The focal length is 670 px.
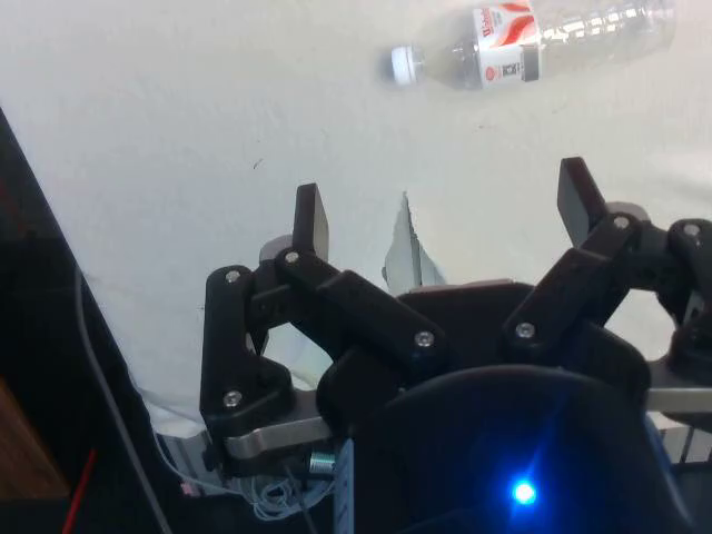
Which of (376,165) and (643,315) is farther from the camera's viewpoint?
(643,315)

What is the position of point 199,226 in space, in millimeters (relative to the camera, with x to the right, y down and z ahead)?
(-174, -58, 744)

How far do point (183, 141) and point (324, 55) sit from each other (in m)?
0.169

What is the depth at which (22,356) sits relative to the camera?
1180mm

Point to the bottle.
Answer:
(534, 46)

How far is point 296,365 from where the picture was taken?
869 millimetres

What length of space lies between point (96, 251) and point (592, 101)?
55.1cm

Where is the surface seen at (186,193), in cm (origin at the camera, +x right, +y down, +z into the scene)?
(-18.2, -9.1, 71.6)

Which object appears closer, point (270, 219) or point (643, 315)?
point (270, 219)

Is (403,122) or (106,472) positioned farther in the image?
(106,472)

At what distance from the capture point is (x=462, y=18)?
23.54 inches

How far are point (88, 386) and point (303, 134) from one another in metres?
0.771

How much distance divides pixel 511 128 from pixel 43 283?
880 mm

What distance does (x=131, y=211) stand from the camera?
2.407 feet

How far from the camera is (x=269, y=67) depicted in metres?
0.628

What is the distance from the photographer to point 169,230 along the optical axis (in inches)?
29.45

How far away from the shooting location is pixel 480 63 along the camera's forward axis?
558mm

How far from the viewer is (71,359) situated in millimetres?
1209
